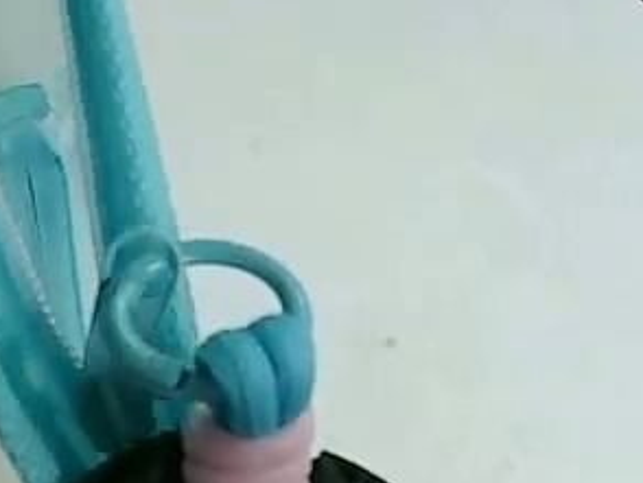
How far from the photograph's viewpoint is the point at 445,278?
346 mm

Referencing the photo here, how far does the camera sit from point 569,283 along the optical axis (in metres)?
0.359

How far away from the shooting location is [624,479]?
34.4 cm

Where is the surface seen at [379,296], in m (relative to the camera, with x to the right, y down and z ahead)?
(0.020, 0.019, 0.337)

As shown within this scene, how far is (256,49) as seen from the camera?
350 mm

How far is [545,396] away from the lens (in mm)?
345

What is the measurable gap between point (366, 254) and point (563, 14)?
0.126 m

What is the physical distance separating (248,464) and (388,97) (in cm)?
25.1

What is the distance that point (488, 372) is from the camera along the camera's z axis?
341mm

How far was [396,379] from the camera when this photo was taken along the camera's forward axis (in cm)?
33.1

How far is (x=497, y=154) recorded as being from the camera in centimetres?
36.5

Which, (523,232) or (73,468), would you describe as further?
(523,232)

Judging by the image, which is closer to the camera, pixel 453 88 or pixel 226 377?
pixel 226 377

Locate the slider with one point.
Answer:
(138,315)

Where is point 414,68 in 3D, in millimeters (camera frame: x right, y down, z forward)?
(33, -62, 365)

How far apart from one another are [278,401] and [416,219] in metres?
0.233

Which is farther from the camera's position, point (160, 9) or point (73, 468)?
point (160, 9)
